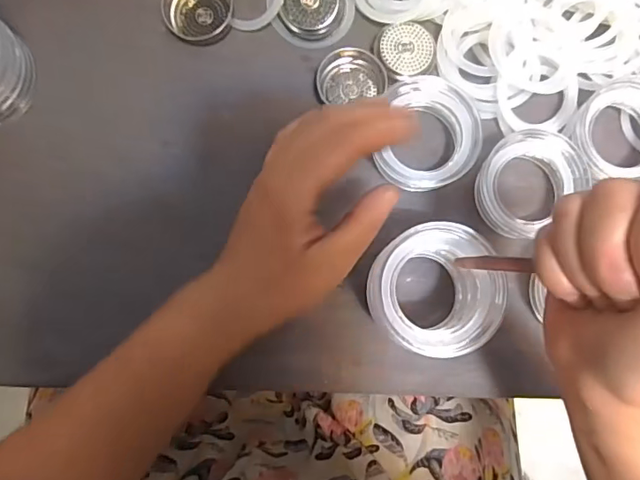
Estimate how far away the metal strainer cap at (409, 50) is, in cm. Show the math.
Edge pixels: (374, 50), (436, 50)
Real span ≈ 4.2 cm
Apparent span = 436 - 374 = 62 px
Focal length ≈ 500 px
Depth = focal length * real span / apparent span = 500 * 4.2 / 62 = 33.9 cm
